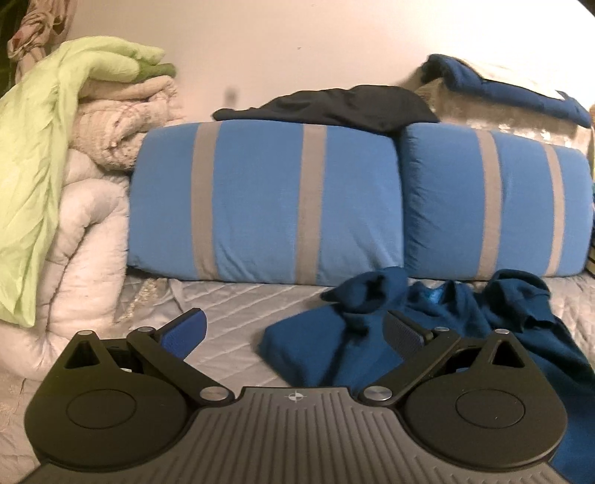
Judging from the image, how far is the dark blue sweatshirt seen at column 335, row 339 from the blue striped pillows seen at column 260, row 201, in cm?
27.3 cm
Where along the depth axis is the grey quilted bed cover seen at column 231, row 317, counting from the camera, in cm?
48.3 cm
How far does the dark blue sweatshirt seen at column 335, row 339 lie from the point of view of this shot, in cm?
38.1 cm
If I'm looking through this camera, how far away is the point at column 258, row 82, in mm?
744 mm
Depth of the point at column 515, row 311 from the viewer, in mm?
347 mm
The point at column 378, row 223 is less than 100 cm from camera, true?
yes
